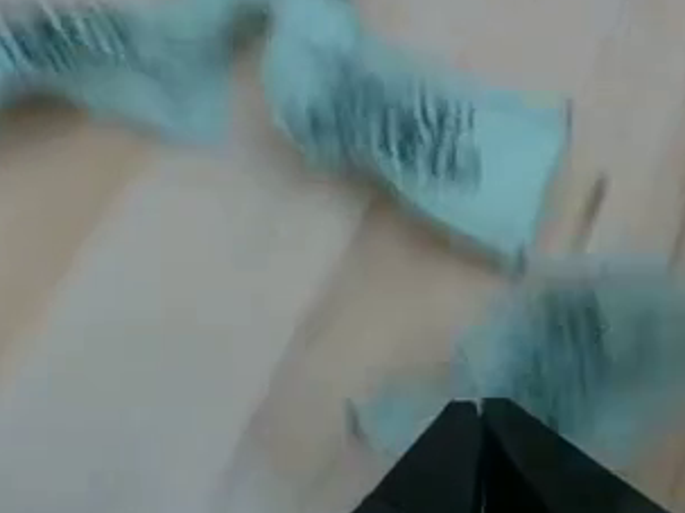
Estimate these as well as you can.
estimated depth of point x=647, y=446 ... 112 mm.
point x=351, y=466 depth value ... 115 mm.
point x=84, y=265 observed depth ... 136 mm.
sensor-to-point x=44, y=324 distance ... 131 mm.
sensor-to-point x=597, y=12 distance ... 153 mm.
